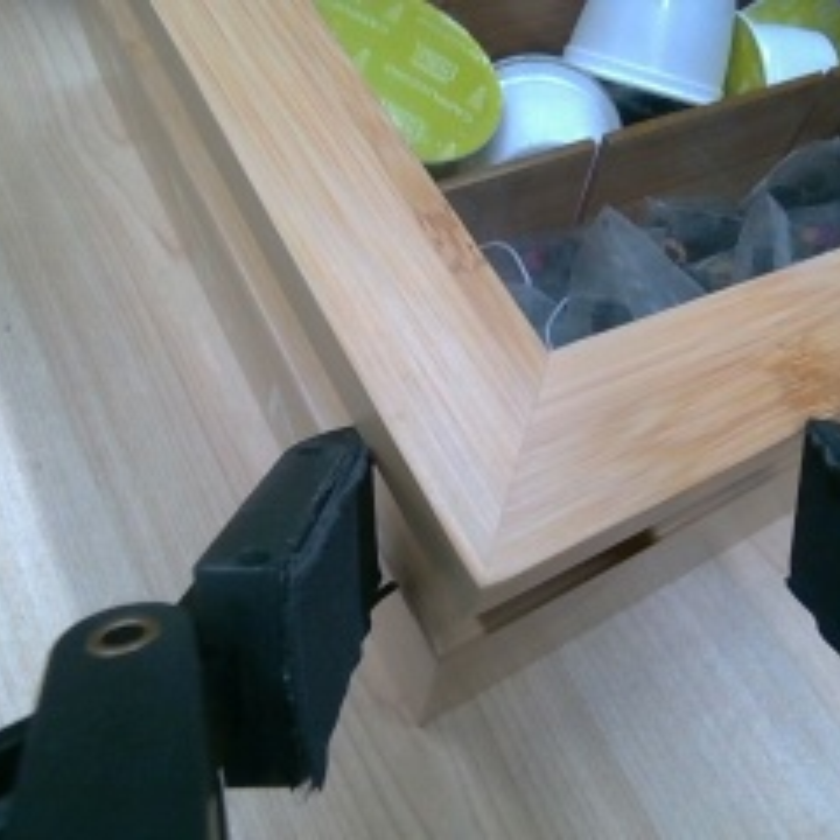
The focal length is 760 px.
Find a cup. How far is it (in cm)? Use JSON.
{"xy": [649, 43], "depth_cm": 19.6}
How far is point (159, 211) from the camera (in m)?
0.23
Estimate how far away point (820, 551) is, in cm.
9.0
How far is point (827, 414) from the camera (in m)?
0.10
